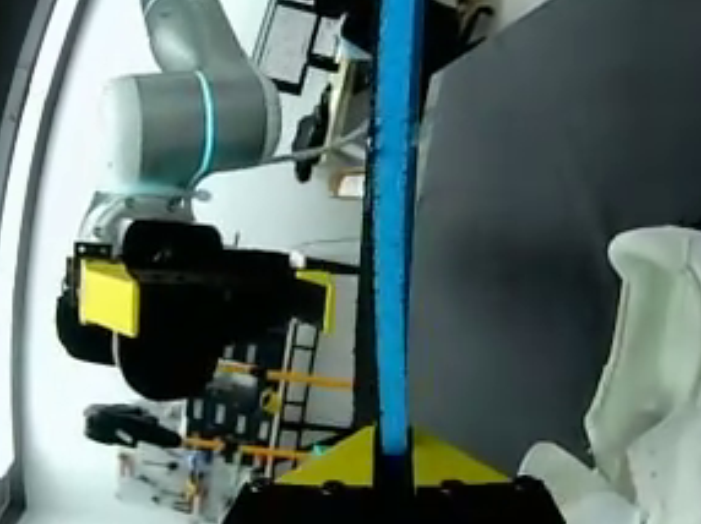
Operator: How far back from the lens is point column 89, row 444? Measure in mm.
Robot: ~3155 mm
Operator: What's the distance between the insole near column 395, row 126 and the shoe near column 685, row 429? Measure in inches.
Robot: ~9.7 in
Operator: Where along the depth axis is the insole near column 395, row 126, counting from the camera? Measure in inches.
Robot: ~2.8 in
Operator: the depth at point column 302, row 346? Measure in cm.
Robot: ~335.6 cm
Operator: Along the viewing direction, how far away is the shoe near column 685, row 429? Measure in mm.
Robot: ~218 mm
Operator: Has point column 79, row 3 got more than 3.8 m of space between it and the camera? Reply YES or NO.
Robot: NO
